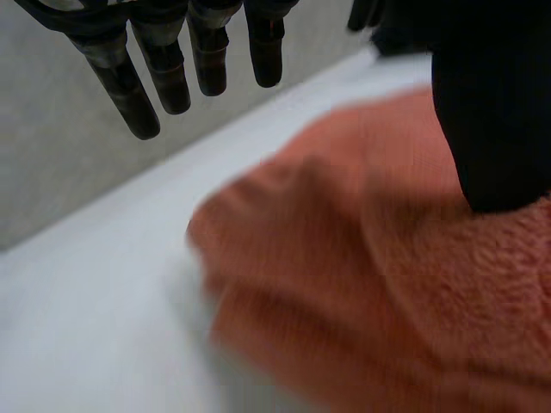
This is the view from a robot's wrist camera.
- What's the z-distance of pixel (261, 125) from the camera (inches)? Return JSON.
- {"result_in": 21.9}
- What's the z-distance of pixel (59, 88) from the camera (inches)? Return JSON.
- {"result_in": 20.9}
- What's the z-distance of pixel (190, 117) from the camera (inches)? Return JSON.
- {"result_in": 25.6}
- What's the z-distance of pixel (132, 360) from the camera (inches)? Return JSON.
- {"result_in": 7.9}
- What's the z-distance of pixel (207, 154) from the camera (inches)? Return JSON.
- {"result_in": 21.2}
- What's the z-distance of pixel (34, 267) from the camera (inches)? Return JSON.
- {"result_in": 16.0}
